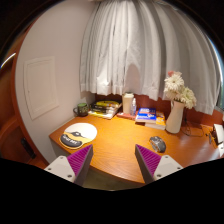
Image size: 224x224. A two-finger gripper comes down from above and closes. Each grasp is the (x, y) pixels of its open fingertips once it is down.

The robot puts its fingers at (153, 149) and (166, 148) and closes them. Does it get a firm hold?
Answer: Yes

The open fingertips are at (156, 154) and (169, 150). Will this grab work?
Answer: No

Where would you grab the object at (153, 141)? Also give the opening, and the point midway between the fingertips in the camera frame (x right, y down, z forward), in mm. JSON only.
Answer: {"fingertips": [[154, 151], [167, 147]], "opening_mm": 87, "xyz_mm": [252, 195, 366]}

